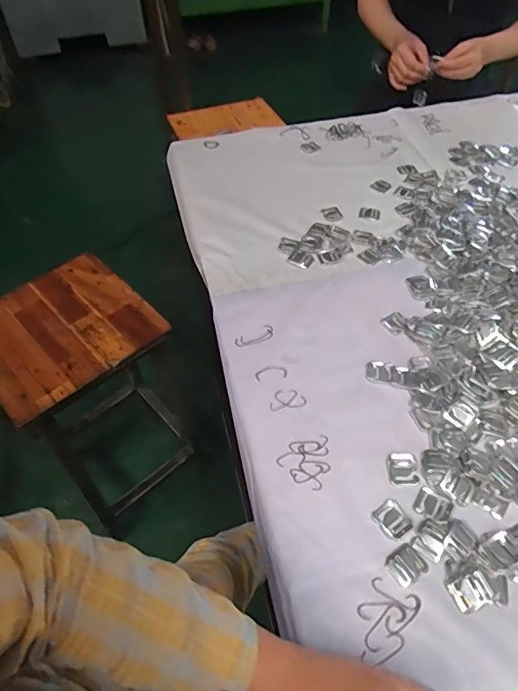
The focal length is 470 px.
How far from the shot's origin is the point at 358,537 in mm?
471

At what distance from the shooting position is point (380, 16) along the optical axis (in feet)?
3.326

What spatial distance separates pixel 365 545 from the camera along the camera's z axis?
46.6 centimetres

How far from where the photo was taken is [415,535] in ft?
1.539

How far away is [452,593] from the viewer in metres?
0.440

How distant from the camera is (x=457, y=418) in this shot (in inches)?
21.42

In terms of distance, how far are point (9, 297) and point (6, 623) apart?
72.0cm

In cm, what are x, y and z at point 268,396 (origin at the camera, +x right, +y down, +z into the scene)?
(1.1, 6.2, 56.8)

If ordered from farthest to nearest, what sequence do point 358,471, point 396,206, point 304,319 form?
point 396,206 → point 304,319 → point 358,471

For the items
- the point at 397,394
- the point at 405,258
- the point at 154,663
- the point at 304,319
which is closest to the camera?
the point at 154,663

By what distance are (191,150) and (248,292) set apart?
38.3 centimetres

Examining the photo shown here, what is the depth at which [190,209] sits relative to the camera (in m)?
0.791

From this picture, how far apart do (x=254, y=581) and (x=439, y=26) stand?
3.889ft

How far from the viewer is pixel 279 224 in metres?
0.755

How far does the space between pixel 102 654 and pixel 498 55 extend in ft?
3.891

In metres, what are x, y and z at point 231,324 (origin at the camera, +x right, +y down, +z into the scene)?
(-0.037, -0.029, 0.633)

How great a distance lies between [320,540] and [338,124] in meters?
0.811

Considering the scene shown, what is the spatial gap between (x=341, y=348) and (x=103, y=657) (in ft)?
1.353

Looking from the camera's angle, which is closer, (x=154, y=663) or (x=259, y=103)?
(x=154, y=663)

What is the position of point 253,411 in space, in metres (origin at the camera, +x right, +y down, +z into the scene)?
(-0.006, 0.077, 0.552)

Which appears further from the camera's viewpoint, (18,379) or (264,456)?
(18,379)

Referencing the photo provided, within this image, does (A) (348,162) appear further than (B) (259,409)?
Yes

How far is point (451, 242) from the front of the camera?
711 millimetres
